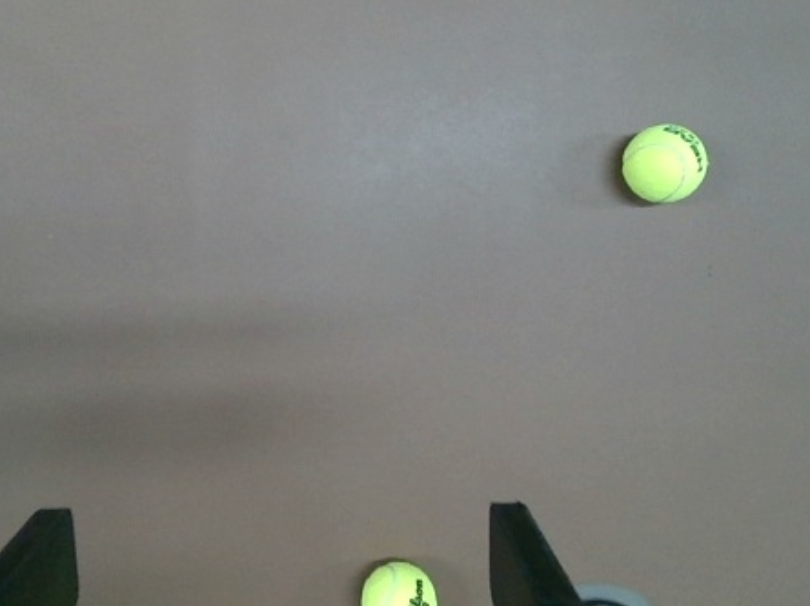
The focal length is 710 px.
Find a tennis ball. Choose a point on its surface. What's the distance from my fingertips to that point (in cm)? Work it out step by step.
Where the fingertips would meet: pixel (283, 515), depth ≈ 16.4 cm
Tennis ball: pixel (663, 161), depth ≈ 58.3 cm
Forward = object depth - fingertip depth = 58.3 - 16.4 = 41.9 cm
Right of the fingertips ≈ 28.8 cm
Down from the fingertips ≈ -14.2 cm
Straight-line distance = sqrt(forward^2 + right^2 + down^2) = sqrt(41.9^2 + 28.8^2 + (-14.2)^2) = 52.8 cm
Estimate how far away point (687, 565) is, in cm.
65.8
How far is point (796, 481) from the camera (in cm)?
65.2
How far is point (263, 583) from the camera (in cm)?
66.1
